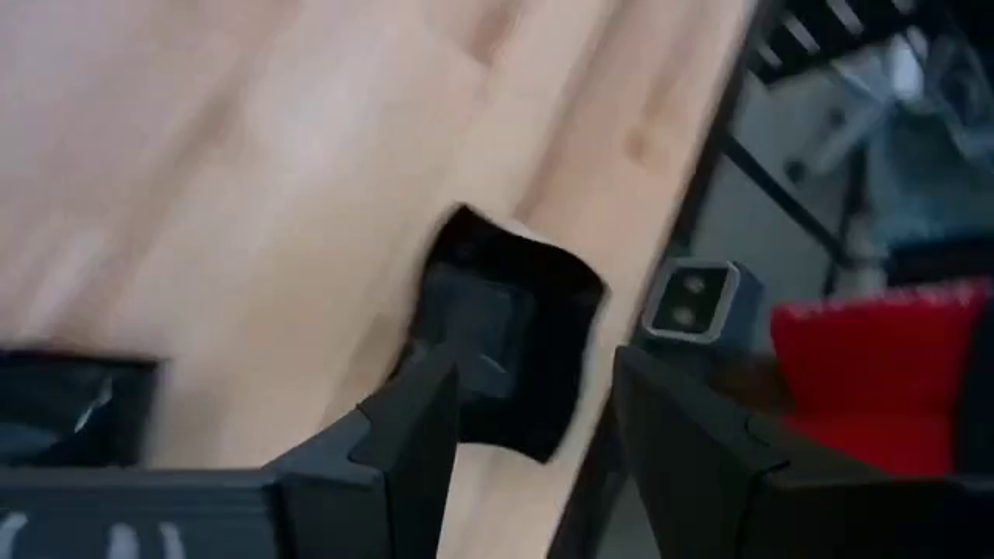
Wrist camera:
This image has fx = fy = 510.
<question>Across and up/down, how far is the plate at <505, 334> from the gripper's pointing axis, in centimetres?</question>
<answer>1 cm left, 5 cm down</answer>
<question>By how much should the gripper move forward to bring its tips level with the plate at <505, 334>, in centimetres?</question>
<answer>around 12 cm</answer>
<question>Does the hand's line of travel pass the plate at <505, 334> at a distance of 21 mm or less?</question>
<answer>no</answer>
